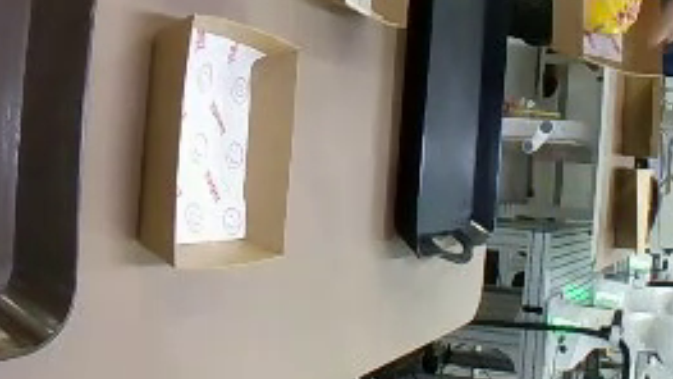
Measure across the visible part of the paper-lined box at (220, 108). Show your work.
Real size ≈ 15.7 cm
Edges: (207, 267), (228, 22)
Size in the image = sqrt((228 - 207)^2 + (267 - 22)^2) = 246 px
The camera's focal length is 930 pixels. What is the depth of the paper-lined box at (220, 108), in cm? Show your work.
Distance from the camera = focal length * real size / size in the image = 930 * 15.7 / 246 = 59.4 cm
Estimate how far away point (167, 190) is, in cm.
52.3
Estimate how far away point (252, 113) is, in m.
0.623
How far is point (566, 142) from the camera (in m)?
2.755
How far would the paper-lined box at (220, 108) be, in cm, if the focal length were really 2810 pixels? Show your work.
Distance from the camera = focal length * real size / size in the image = 2810 * 15.7 / 246 = 179.3 cm
